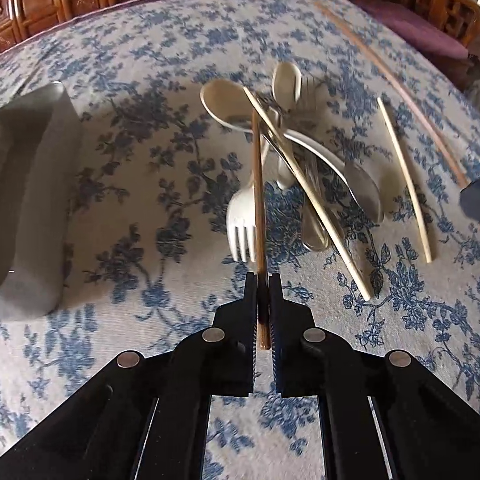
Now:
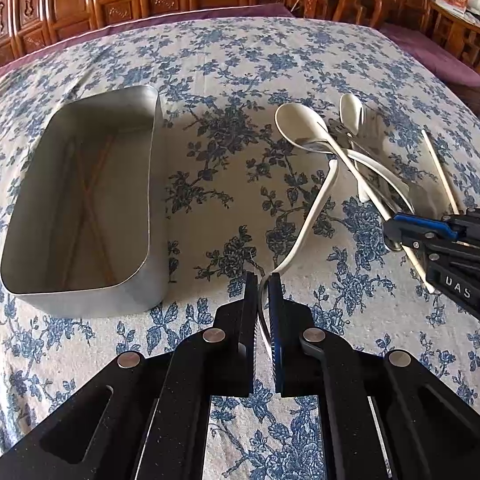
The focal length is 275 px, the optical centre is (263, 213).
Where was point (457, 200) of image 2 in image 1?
[417, 181]
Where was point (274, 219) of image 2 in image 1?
[167, 214]
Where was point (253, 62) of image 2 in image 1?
[189, 40]
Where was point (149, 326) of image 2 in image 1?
[47, 330]
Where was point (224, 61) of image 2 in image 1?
[160, 42]
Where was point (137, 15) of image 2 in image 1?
[104, 4]
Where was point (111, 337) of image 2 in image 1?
[20, 339]
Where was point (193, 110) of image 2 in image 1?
[113, 99]
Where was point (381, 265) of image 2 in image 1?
[295, 269]
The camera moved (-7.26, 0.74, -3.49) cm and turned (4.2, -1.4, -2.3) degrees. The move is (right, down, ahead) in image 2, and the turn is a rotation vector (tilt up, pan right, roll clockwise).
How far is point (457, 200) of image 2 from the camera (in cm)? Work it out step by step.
In image 1: (417, 181)
Lens distortion: too large to triangulate
Estimated depth ≈ 25.4 cm
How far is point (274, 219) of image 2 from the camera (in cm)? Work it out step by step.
In image 1: (167, 214)
Lens distortion: small
With the camera's turn undone = (167, 214) rotated by (-4.2, 1.4, 2.3) degrees = (174, 230)
Parallax in x = 174 - 274 = -100 px
Pixels from centre = 174 - 263 = -89 px
Depth = (focal length * move right - pixels from centre * move ahead) / parallax = (275 * (-7.26) - (-89) * (-3.49)) / (-100) = (-1996.5 - 310.61) / (-100) = -2307.11 / (-100) = 23.1 cm
